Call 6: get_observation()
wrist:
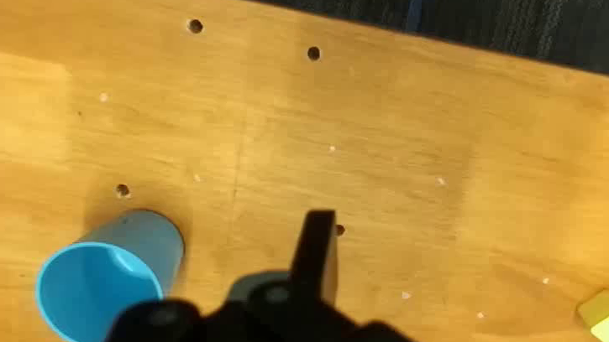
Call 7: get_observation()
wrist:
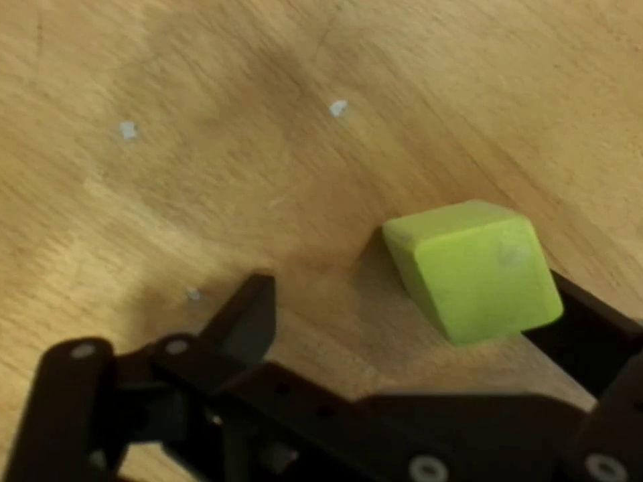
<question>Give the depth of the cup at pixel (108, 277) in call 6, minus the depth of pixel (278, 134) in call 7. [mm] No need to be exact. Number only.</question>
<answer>329</answer>
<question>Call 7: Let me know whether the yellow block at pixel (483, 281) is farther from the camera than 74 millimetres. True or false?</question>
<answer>True.</answer>
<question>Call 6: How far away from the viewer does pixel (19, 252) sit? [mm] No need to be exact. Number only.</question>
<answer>492</answer>
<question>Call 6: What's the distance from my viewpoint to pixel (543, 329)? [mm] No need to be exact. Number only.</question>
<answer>463</answer>
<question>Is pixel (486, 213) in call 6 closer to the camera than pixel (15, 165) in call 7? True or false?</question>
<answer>False.</answer>
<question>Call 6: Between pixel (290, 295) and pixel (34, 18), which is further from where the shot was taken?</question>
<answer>pixel (34, 18)</answer>
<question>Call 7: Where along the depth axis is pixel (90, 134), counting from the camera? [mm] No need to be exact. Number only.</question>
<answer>142</answer>
